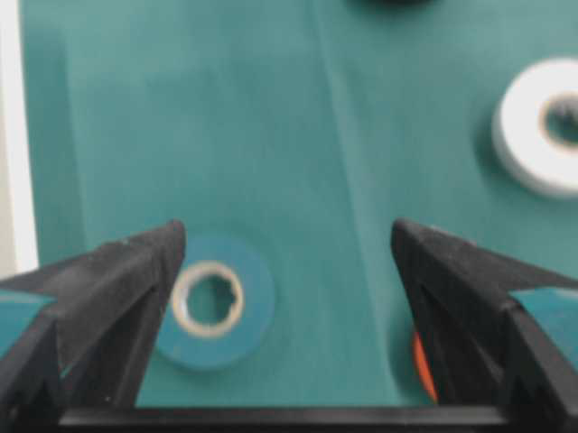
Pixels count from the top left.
What's the straight distance from pixel column 362, row 23 over to pixel column 61, row 383?
[A] 14.9 centimetres [B] 32.3 centimetres
B
dist pixel column 83, row 172 to pixel column 131, row 266?
[A] 12.2 centimetres [B] 24.5 centimetres
B
Calculate the distance from pixel column 467, row 391 to pixel column 163, row 126.
[A] 12.4 centimetres [B] 130.5 centimetres [C] 59.5 centimetres [D] 27.1 centimetres
D
What depth would a depth sensor at the camera report for pixel column 46, row 107?
[A] 11.8 centimetres [B] 36.0 centimetres [C] 17.1 centimetres [D] 24.8 centimetres
B
Depth estimate for pixel column 163, row 126, please.
[A] 133.6 centimetres [B] 259.6 centimetres [C] 35.3 centimetres [D] 68.7 centimetres
C
distance from camera to pixel column 362, row 23?
[A] 36.8 centimetres [B] 24.1 centimetres [C] 15.8 centimetres [D] 56.1 centimetres
A
Guess how far pixel column 467, row 391 is from the lens.
[A] 23.9 centimetres [B] 12.4 centimetres [C] 6.4 centimetres
B
